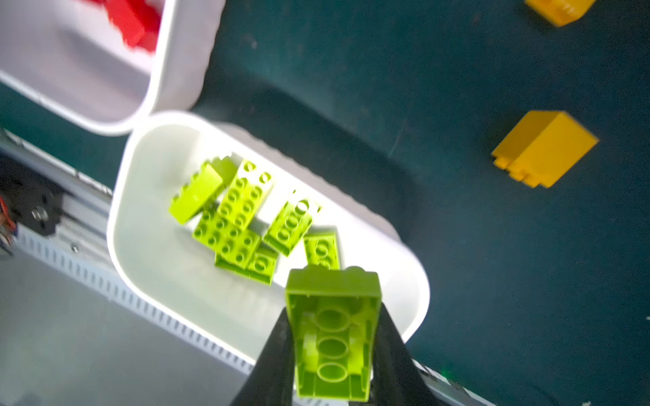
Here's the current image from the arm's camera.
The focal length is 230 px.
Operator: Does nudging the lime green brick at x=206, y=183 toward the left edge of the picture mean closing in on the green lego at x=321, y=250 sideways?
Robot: no
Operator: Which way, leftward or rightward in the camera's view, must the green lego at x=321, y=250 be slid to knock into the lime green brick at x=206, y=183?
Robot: leftward
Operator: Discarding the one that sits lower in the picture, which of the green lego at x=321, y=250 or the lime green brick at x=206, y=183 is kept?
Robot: the lime green brick
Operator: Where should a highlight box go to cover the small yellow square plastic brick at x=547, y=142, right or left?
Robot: right
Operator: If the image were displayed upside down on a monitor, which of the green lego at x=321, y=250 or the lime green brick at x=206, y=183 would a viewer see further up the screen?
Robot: the green lego
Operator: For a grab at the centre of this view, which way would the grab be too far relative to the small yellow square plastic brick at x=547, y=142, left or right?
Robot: left
